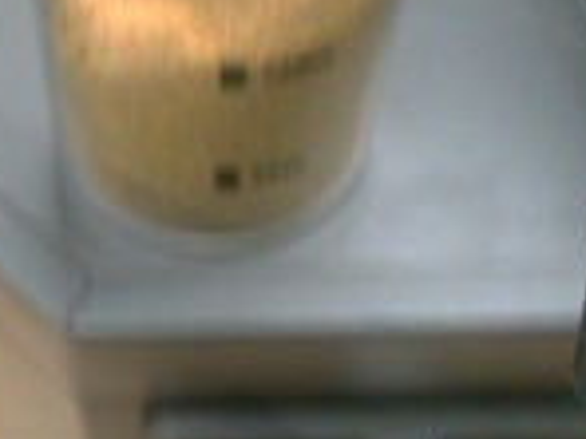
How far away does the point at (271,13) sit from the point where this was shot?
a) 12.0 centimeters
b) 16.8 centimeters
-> a
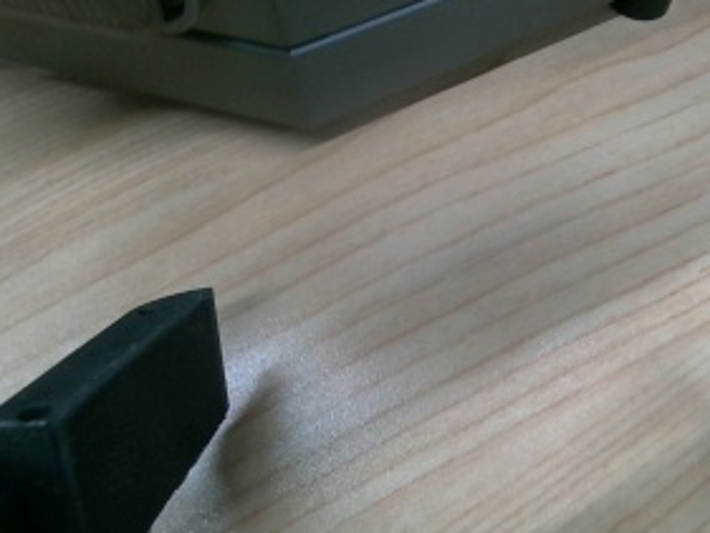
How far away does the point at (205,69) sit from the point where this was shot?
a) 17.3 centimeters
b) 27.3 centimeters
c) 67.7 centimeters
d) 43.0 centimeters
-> a
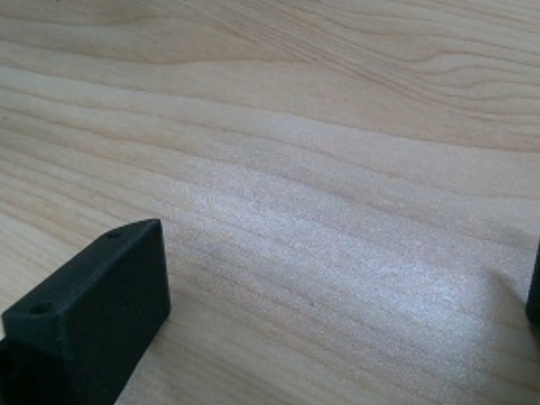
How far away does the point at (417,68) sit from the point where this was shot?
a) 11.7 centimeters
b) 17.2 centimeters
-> b
